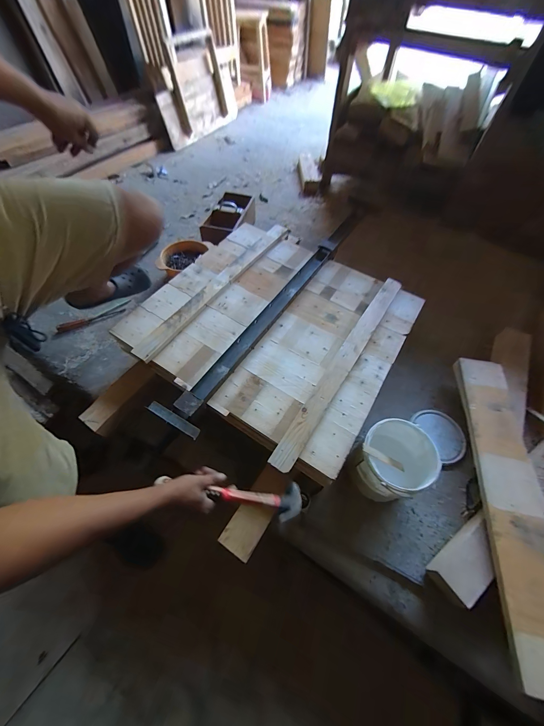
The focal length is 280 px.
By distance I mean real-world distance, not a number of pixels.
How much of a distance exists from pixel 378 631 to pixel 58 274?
130.9cm

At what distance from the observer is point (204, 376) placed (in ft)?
2.673

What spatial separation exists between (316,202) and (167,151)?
4.405 feet

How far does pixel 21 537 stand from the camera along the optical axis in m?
0.338

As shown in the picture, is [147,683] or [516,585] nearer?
[516,585]

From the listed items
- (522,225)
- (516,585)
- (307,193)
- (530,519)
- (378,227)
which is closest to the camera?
(516,585)

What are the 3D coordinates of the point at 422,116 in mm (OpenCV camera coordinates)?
(935, -1530, 1749)

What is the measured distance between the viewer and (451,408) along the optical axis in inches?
39.06

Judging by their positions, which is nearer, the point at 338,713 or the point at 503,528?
the point at 503,528

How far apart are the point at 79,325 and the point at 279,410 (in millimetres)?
937

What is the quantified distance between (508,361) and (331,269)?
2.428 ft

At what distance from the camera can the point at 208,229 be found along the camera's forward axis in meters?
1.304

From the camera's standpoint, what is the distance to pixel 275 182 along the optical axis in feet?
6.448

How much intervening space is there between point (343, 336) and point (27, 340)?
2.622 ft

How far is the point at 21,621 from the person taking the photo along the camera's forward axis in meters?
0.910

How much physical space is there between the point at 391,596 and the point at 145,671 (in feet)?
2.493

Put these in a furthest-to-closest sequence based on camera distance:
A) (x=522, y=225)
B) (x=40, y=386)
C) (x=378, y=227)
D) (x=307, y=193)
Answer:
(x=307, y=193) > (x=522, y=225) > (x=378, y=227) > (x=40, y=386)

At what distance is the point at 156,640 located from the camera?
874mm

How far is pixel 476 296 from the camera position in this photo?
1.256m

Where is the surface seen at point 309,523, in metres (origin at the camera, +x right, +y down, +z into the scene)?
(0.107, 0.456, 0.803)

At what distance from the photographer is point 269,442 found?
0.769m

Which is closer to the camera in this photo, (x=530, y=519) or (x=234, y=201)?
(x=530, y=519)

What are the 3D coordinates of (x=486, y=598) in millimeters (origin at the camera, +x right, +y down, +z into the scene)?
(500, 549, 656)
